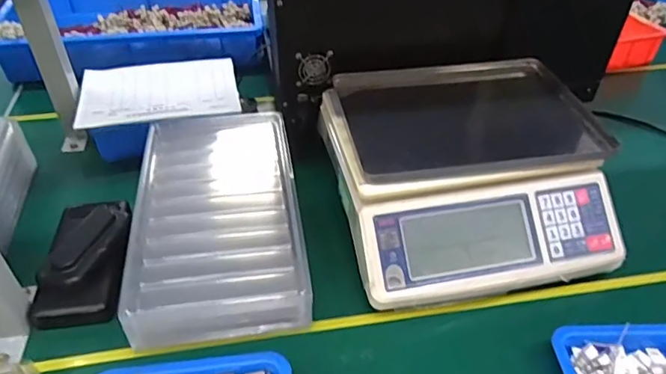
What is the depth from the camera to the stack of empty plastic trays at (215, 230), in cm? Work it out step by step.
Edge pixels: (215, 116), (215, 340)
Actual span across the view ≈ 25.3 cm
Span in the image = 340 - 116 = 224 px
Focal length ≈ 510 px
Depth = focal length · actual span / span in the image = 510 · 25.3 / 224 = 57.6 cm
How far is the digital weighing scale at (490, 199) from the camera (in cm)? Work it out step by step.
Edge pixels: (325, 145), (619, 145)
Actual span across the view ≈ 34.6 cm
Span in the image = 619 - 325 = 294 px
Depth = focal length · actual span / span in the image = 510 · 34.6 / 294 = 60.0 cm
